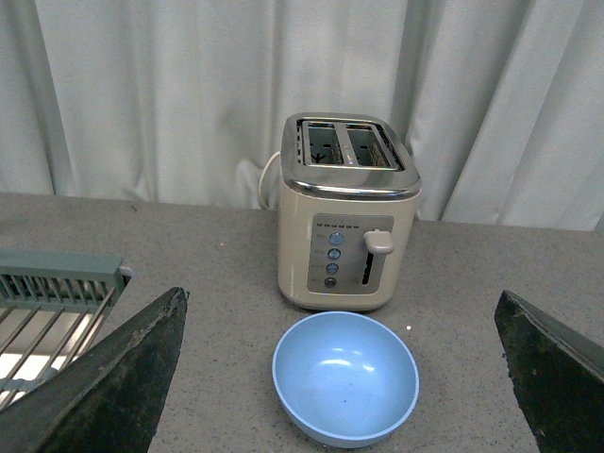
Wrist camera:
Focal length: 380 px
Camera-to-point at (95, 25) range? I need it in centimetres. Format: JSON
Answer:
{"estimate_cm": 51.7}
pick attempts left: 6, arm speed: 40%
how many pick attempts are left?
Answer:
There are 6 pick attempts left.
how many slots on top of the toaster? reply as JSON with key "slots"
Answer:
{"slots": 2}
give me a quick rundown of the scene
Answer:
A cream and silver toaster stands on a speckled grey counter against a pale panelled wall, with an empty light blue bowl in front of it. A grey-green rack with metal bars is partly in view on the left. Dark gripper fingers show at both sides of the frame.
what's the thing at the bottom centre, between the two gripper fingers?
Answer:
It's an empty light blue bowl.
